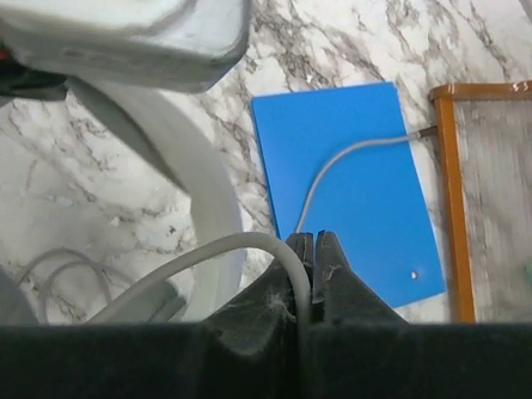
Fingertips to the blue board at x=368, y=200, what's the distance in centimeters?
32.4 cm
